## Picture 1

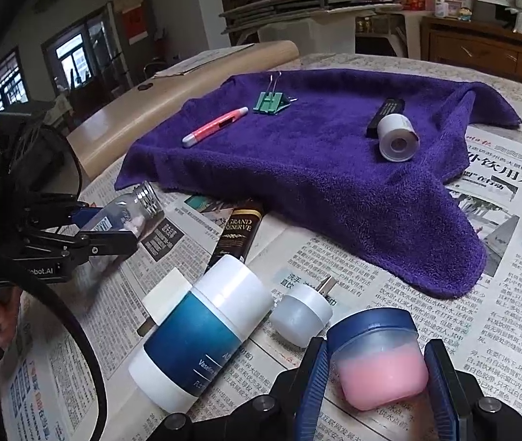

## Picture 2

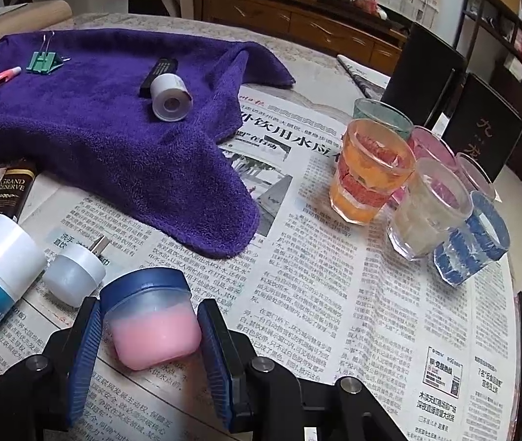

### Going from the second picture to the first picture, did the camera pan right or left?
left

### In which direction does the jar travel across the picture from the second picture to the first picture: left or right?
right

